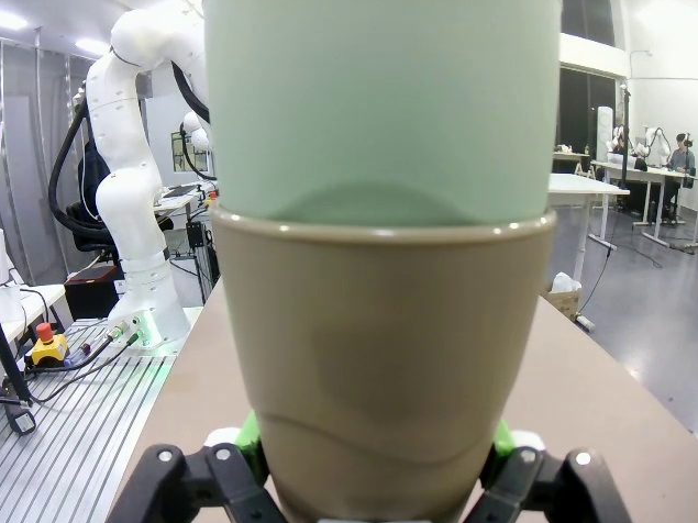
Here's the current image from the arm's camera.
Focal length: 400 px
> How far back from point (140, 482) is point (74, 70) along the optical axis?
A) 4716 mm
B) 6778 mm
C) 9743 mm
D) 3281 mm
D) 3281 mm
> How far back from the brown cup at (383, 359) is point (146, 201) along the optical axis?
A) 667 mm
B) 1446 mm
A) 667 mm
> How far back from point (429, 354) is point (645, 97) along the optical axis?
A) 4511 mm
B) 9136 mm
A) 4511 mm
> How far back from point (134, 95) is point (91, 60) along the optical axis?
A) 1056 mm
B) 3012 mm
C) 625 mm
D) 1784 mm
B) 3012 mm
